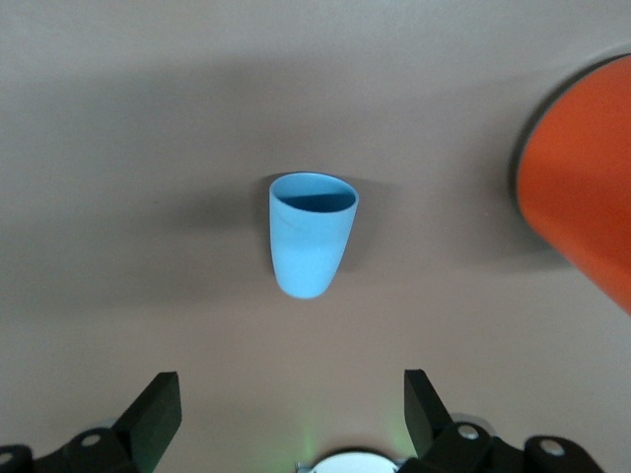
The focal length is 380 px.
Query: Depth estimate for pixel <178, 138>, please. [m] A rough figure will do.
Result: about 0.35 meters
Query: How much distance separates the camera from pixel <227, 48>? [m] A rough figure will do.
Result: about 0.31 meters
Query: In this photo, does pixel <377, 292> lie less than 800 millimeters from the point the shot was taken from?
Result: yes
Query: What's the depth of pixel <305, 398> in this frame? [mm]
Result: about 526 millimeters
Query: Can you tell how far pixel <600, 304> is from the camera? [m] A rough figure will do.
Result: about 0.44 meters
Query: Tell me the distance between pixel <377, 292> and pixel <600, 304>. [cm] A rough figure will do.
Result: about 26 centimeters
